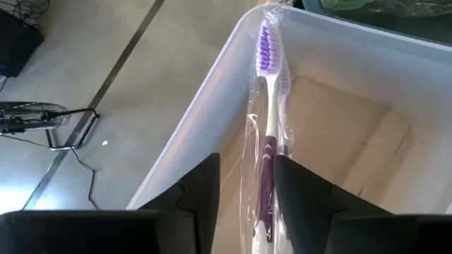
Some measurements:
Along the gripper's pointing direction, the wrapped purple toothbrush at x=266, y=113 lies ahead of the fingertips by 31 millimeters.
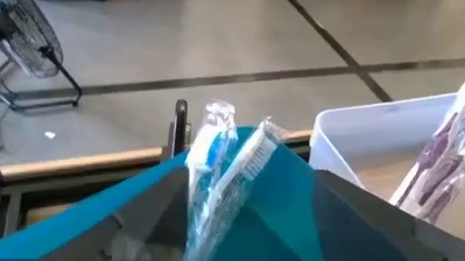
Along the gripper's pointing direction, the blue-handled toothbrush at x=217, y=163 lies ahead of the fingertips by 100 millimeters.
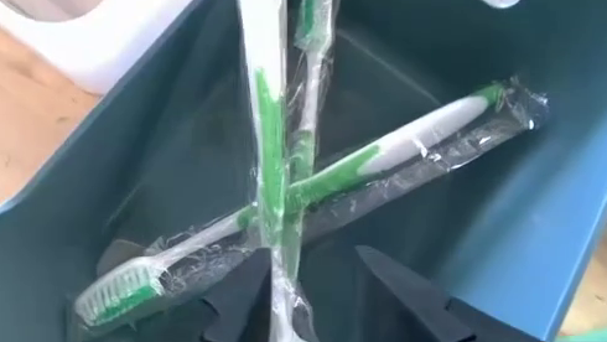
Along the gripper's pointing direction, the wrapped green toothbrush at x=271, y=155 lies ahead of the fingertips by 35 millimeters.
